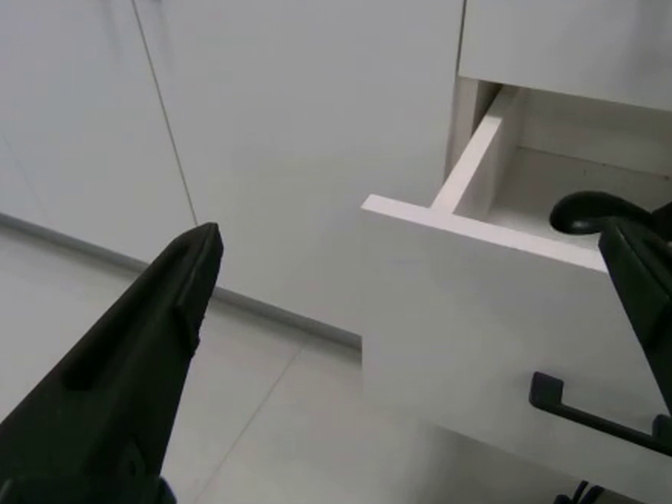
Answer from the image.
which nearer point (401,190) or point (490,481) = point (401,190)
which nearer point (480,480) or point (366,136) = point (366,136)
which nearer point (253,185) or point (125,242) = point (253,185)
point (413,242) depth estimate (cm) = 31.5
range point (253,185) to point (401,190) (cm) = 21.5
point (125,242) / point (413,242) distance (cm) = 73.1
